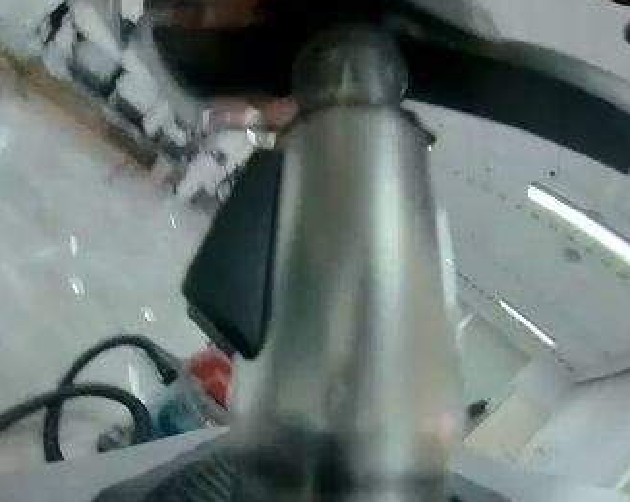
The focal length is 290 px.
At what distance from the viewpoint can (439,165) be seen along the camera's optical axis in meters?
4.439

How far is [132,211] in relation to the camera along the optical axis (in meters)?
2.000

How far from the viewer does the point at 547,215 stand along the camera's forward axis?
3.098 meters

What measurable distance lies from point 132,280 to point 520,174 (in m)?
3.914

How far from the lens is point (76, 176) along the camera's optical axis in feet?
5.622

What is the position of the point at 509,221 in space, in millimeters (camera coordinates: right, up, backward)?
(2925, 515, -3971)

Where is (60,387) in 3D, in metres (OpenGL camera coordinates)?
(-0.608, -0.305, -0.507)

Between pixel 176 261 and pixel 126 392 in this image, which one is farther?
pixel 176 261

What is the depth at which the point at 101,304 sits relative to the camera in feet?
3.261

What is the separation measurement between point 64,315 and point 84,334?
100 millimetres

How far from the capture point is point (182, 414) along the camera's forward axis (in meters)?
0.584

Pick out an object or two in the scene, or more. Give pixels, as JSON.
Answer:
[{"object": "metal wand", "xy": [344, 259]}]

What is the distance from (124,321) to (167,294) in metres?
0.434

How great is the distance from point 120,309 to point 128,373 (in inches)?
13.52

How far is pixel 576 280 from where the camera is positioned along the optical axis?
11.157 ft

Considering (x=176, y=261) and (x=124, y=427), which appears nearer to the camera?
(x=124, y=427)

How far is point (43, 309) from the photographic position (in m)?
0.731
